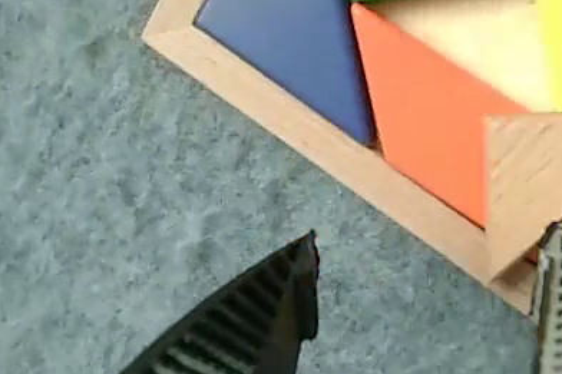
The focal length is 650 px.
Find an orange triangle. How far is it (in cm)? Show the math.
Pixel: (435, 109)
Edge pixels: (389, 162), (454, 62)
Size in the image = sqrt((454 - 389)^2 + (162 - 62)^2) = 119 px
Real size ≈ 2.5 cm
Distance = focal length * real size / size in the image = 650 * 2.5 / 119 = 13.7 cm
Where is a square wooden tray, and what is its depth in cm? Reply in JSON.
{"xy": [255, 88], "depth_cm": 14.4}
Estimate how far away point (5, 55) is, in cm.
17.0
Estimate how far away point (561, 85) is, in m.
0.128
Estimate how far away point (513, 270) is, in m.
0.137
